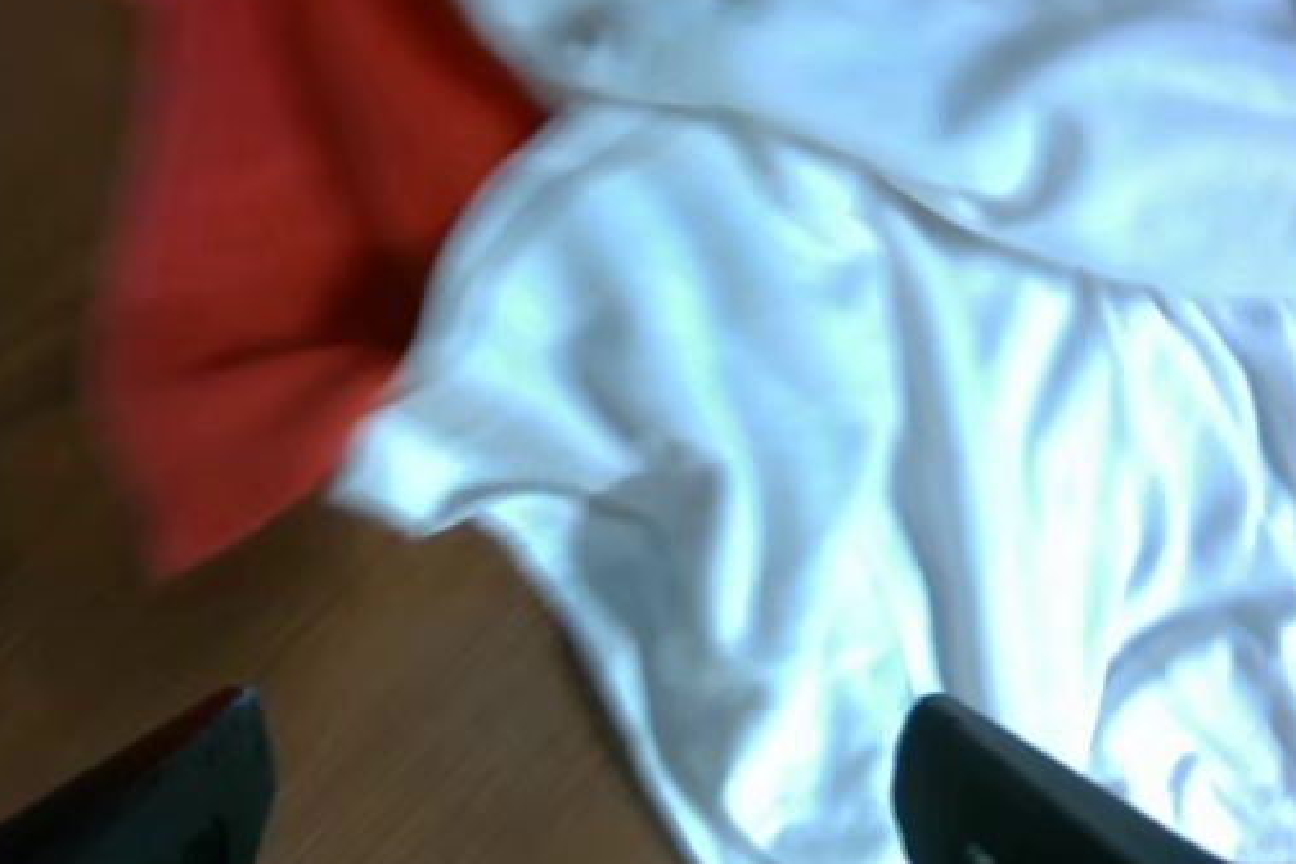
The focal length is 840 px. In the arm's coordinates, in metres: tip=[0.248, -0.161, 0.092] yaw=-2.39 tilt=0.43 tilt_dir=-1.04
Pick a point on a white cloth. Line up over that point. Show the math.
White cloth: at (906, 402)
Where the gripper would land: (540, 576)
Error right in the picture ≈ 0.089 m
Error up in the picture ≈ 0.041 m
Picture right, in the arm's axes = (cos(yaw), sin(yaw)) = (cos(-2.39), sin(-2.39)) = (-0.731, -0.683)
Picture up, in the arm's axes = (-sin(yaw), cos(yaw)) = (0.683, -0.731)
Move = error right * picture right + error up * picture up = 0.089 * (-0.731, -0.683) + 0.041 * (0.683, -0.731) = (-0.037, -0.091) m
Target = tip + move = (0.248, -0.161) + (-0.037, -0.091) = (0.211, -0.252) m
Distance to move = sqrt((-0.037)^2 + (-0.091)^2) = 0.098 m
Lined up before moving (within 0.02 m)? 0.098 >= 0.02, so no
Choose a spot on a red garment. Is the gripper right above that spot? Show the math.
Red garment: at (335, 114)
Where the gripper would land: (540, 576)
Error right in the picture ≈ -0.047 m
Error up in the picture ≈ 0.105 m
Picture right, in the arm's axes = (cos(yaw), sin(yaw)) = (cos(-2.39), sin(-2.39)) = (-0.731, -0.683)
Picture up, in the arm's axes = (-sin(yaw), cos(yaw)) = (0.683, -0.731)
Move = error right * picture right + error up * picture up = -0.047 * (-0.731, -0.683) + 0.105 * (0.683, -0.731) = (0.106, -0.045) m
Target = tip + move = (0.248, -0.161) + (0.106, -0.045) = (0.354, -0.206) m
Distance to move = sqrt(0.106^2 + (-0.045)^2) = 0.115 m
Lined up (within 0.02 m)? 0.115 >= 0.02, so no
